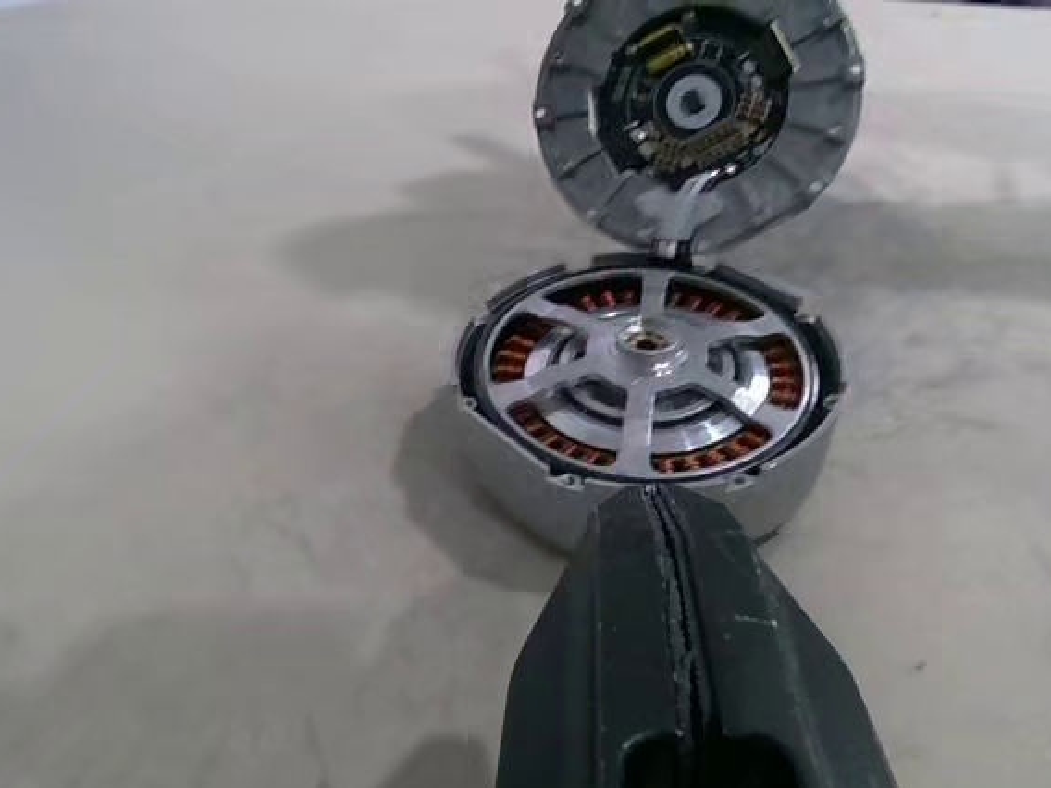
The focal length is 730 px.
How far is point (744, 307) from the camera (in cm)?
18.9
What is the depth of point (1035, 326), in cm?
22.5
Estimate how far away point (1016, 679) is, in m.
0.143
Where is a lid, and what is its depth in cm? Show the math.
Location: (663, 93)
Edge pixels: (537, 124), (855, 124)
Span in the image = 855 − 537 = 318 px
Physical span ≈ 8.6 cm
Distance = focal length × physical span / span in the image = 730 × 8.6 / 318 = 19.7 cm
